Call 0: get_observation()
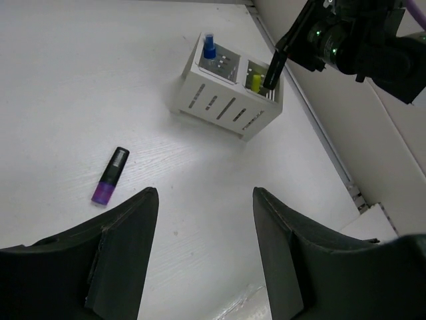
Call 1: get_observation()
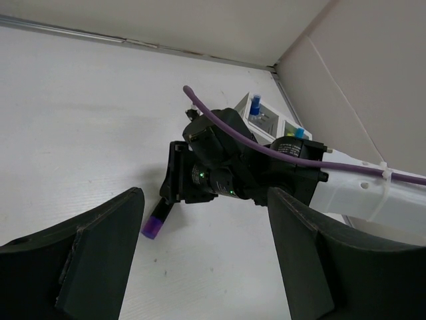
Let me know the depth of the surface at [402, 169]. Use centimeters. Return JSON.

{"result_cm": 68.3}

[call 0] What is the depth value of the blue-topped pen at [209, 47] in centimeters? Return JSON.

{"result_cm": 47.2}

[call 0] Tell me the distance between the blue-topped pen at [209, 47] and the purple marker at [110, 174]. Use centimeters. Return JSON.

{"result_cm": 28.6}

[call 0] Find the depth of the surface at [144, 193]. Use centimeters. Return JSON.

{"result_cm": 12.9}

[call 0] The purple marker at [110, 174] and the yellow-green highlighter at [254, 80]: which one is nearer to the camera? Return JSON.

{"result": "purple marker"}

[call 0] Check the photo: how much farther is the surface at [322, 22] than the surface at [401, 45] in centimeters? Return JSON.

{"result_cm": 8.9}

